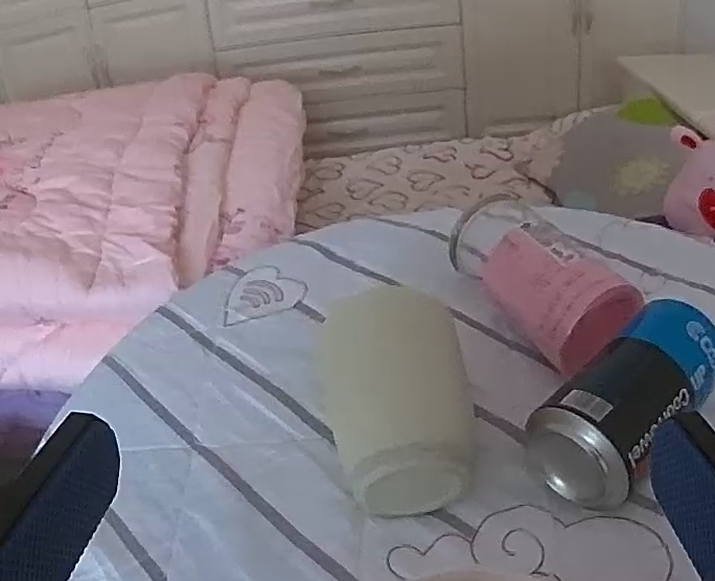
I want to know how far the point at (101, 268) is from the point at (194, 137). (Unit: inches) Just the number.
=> 18.4
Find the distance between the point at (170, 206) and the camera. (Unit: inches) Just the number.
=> 39.5
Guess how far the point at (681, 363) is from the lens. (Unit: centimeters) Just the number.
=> 29.4
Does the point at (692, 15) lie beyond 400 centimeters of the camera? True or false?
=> False.
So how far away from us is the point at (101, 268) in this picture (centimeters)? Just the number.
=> 87.2
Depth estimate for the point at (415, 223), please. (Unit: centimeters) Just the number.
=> 53.3
